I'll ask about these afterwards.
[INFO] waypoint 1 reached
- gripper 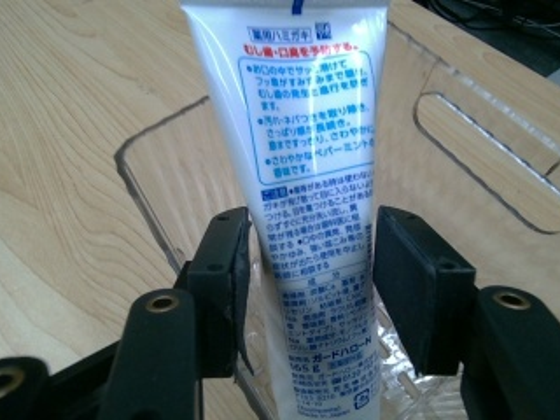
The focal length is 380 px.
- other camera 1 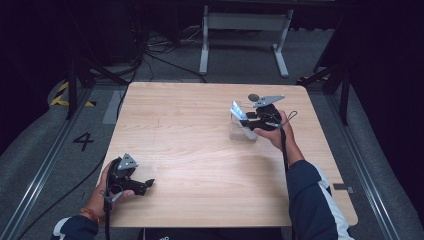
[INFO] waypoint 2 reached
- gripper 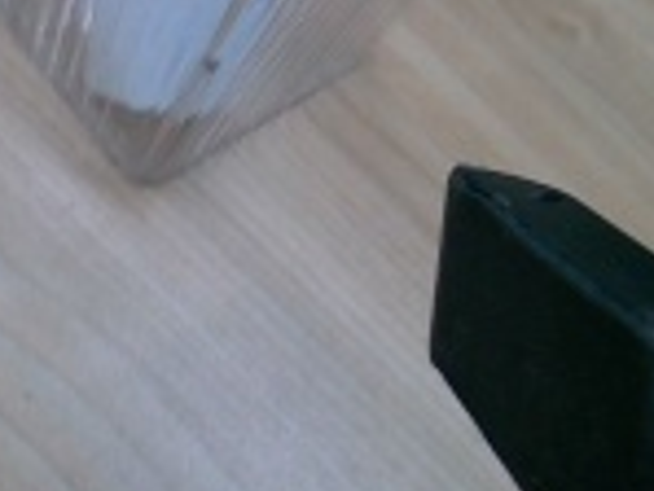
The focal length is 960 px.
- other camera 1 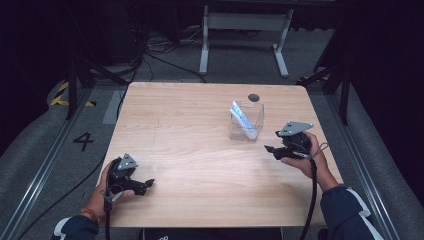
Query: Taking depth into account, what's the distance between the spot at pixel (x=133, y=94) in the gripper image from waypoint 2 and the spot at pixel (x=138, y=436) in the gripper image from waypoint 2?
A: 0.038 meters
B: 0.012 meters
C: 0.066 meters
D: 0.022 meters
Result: C
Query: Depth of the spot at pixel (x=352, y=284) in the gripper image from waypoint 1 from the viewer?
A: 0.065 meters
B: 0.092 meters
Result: B
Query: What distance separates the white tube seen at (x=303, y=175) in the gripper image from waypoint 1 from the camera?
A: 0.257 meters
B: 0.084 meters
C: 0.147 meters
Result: B
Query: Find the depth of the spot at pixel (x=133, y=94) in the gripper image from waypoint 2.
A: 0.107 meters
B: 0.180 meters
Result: B
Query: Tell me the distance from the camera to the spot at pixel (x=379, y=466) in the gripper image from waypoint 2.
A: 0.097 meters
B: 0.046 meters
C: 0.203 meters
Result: C
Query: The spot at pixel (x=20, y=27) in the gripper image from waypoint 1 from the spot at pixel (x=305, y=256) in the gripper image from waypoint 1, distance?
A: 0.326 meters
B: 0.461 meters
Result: A
